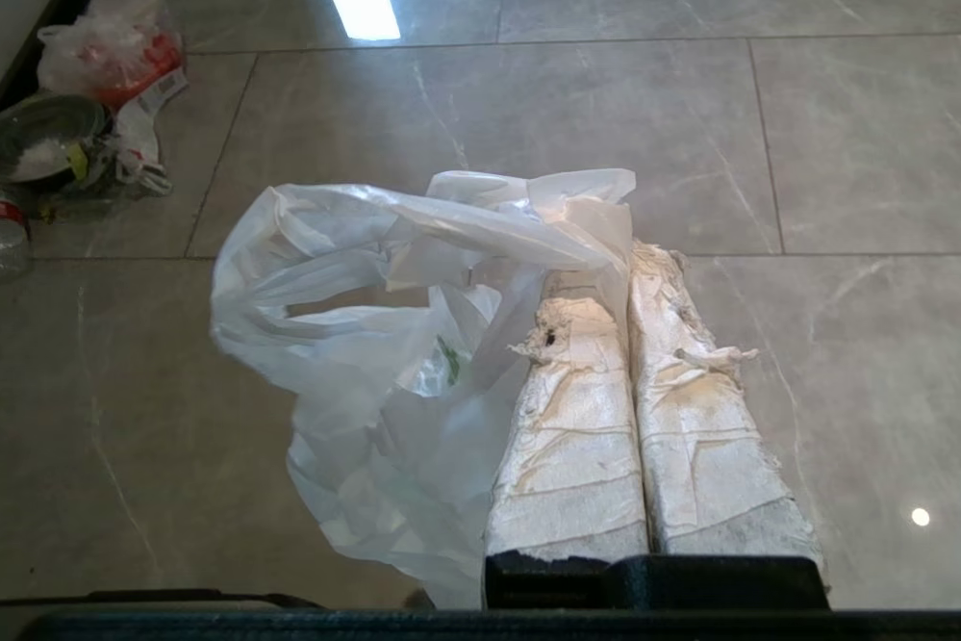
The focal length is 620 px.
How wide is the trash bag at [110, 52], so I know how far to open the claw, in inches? It's about 6 inches across.
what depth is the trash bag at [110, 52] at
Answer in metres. It's about 0.93 metres away.
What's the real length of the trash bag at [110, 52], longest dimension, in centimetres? Somewhere around 21 centimetres.
